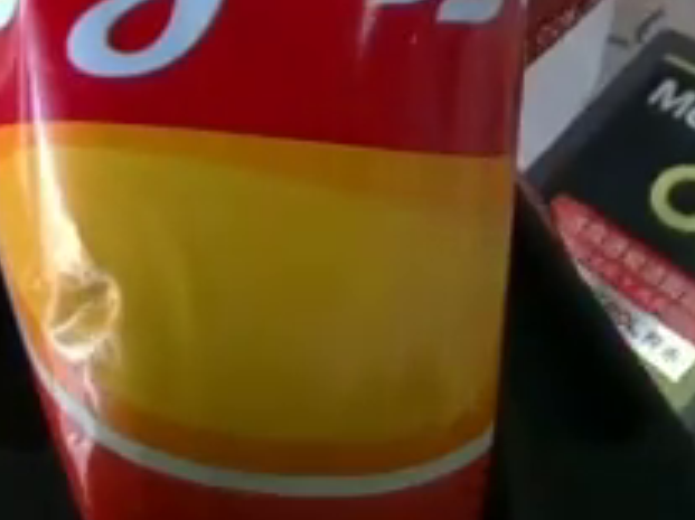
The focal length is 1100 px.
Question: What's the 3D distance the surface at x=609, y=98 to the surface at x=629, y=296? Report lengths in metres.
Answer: Estimated: 0.050 m.

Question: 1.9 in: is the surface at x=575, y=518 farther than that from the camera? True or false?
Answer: True

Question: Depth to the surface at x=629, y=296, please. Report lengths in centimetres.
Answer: 24.2 cm from the camera.

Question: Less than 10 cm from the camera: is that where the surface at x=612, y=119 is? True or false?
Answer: False

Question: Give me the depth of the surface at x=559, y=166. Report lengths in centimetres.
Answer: It's 25.7 cm away.

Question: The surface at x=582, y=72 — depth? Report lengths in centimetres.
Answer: Roughly 28.8 cm from the viewpoint.

